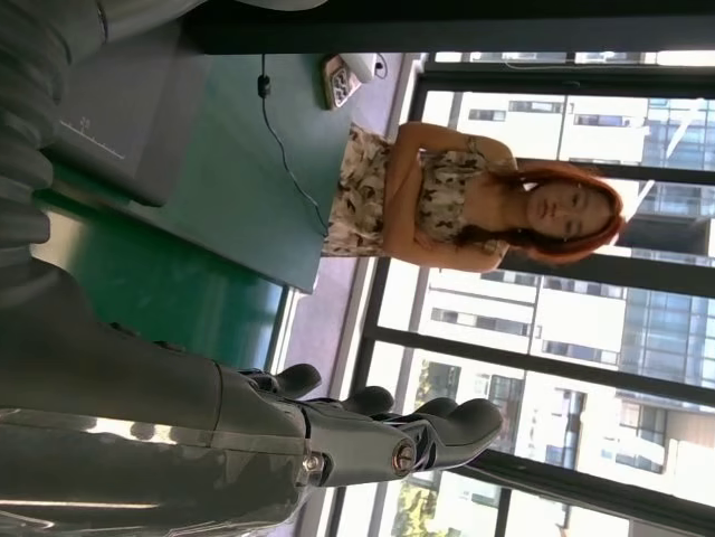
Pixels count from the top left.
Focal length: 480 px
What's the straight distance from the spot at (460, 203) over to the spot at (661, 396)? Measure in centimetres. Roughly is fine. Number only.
186

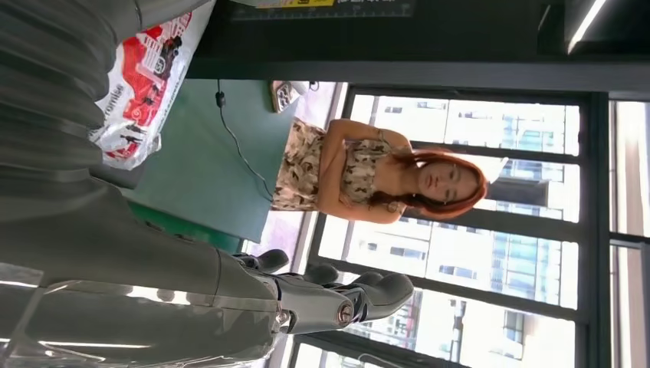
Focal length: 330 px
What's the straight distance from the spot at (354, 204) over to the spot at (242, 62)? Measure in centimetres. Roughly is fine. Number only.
80

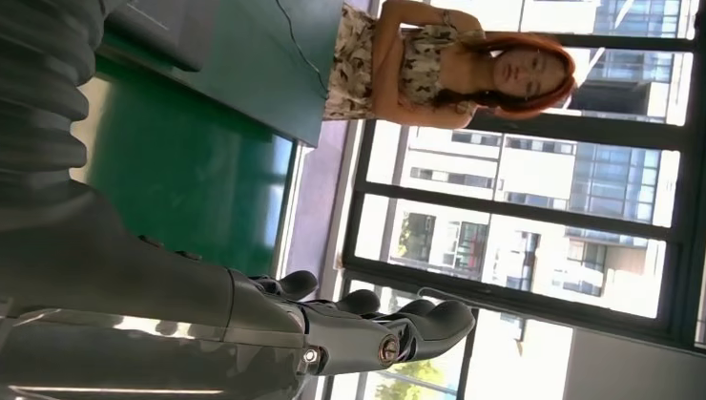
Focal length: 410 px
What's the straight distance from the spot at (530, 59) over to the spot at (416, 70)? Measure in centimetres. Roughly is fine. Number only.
29

